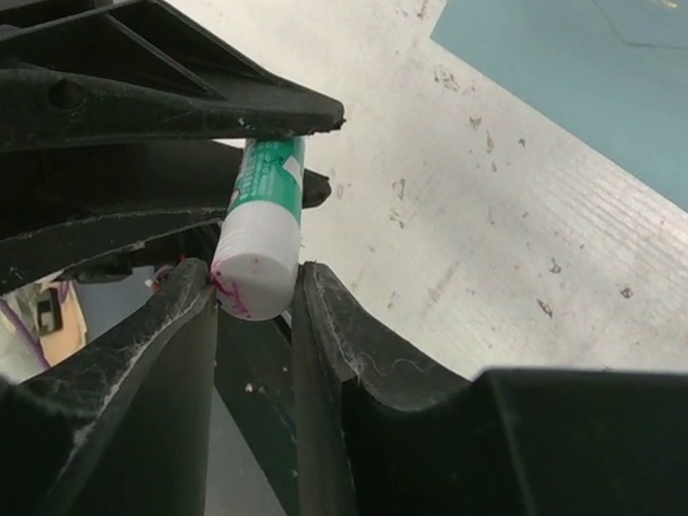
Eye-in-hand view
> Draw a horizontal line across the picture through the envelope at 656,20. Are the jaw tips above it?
no
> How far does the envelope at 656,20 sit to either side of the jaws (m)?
right 0.185 metres
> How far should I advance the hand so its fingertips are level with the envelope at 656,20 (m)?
approx. 0.159 metres
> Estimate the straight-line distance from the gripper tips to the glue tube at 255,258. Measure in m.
approx. 0.017 metres
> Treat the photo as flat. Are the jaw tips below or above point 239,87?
below
